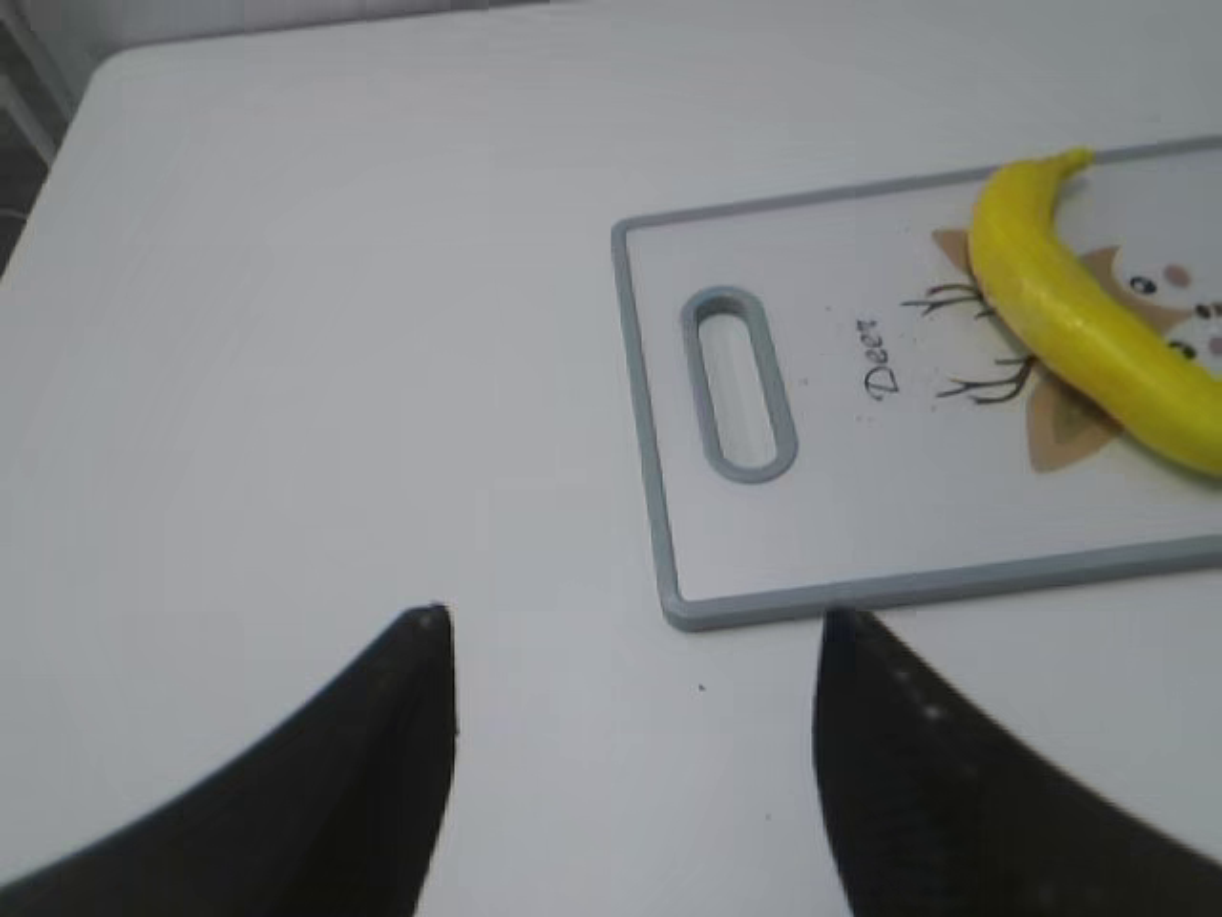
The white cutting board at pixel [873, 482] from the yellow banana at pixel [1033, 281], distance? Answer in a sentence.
I get 11.2 cm.

